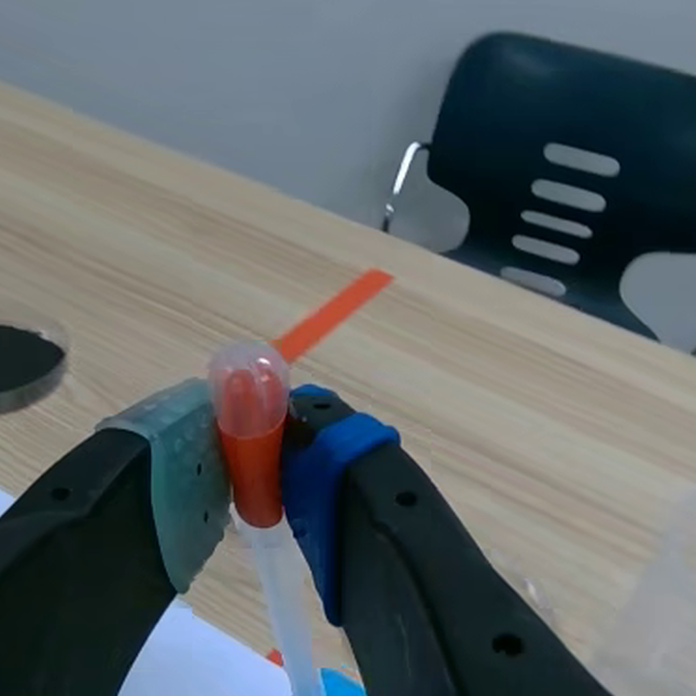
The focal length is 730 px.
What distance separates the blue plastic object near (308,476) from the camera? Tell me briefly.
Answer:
The blue plastic object near (308,476) sits about 10.2 cm away.
